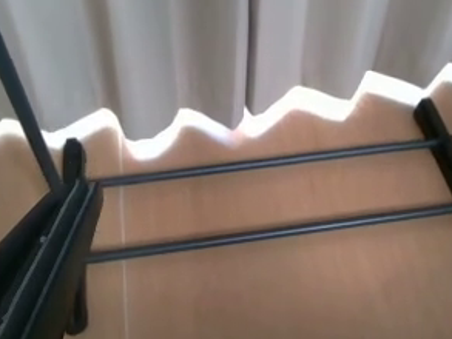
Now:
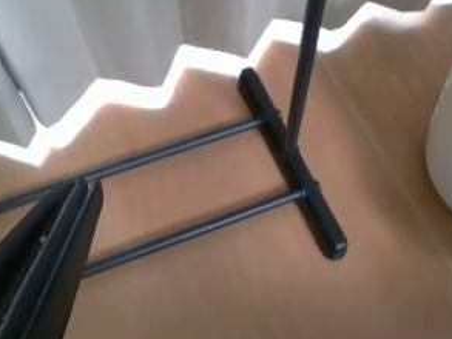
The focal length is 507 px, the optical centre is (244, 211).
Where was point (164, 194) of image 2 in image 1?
[343, 187]
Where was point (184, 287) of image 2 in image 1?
[355, 264]
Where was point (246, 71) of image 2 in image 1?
[424, 100]
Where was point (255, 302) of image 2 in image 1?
[418, 289]
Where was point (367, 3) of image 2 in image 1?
out of view
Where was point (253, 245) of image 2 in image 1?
[419, 243]
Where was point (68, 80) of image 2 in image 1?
[281, 79]
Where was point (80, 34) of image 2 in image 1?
[305, 43]
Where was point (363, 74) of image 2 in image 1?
out of view
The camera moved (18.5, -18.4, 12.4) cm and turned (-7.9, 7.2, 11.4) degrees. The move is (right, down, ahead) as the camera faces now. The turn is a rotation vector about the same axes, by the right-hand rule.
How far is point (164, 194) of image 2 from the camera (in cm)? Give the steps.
Same point in image 1: (343, 187)
Lens distortion: small
With the camera's turn undone = (343, 187) rotated by (7.9, -7.2, -11.4) degrees = (266, 104)
Shift in x = 266 − 164 = 102 px
Pixels from centre = 266 − 244 = 22 px
Depth = (focal length × move right − pixels from centre × move ahead) / shift = (507 × 18.5 − 22 × 12.4) / 102 = (9379.5 − 272.8) / 102 = 9106.7 / 102 = 89.3 cm
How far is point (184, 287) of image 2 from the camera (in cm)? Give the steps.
Same point in image 1: (355, 264)
Lens distortion: small
With the camera's turn undone = (355, 264) rotated by (7.9, -7.2, -11.4) degrees = (291, 178)
Shift in y = 178 − 287 = -109 px
Pixels from centre = 178 − 211 = -33 px
Depth = (focal length × move down − pixels from centre × move ahead) / shift = (507 × (-18.4) − (-33) × 12.4) / (-109) = (-9328.8 − (-409.2)) / (-109) = -8919.6 / (-109) = 81.8 cm
